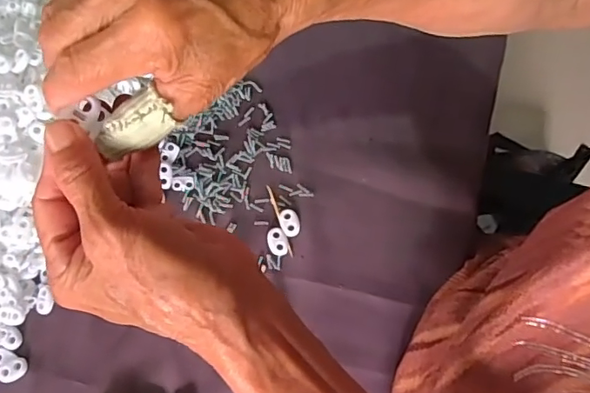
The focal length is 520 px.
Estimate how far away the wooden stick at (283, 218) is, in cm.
43.4
